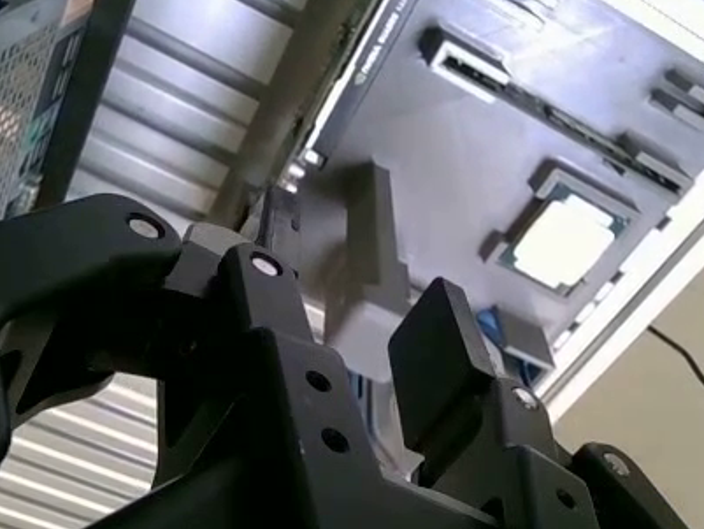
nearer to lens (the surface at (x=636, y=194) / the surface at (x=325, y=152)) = The surface at (x=325, y=152).
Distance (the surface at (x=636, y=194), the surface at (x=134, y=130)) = 262 millimetres.
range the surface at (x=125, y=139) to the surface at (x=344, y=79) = 148 millimetres.
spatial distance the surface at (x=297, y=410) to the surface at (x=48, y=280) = 36 millimetres.
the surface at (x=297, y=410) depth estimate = 79 millimetres.
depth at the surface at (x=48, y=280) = 87 millimetres.
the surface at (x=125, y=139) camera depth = 357 millimetres.
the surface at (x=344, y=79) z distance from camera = 264 millimetres.
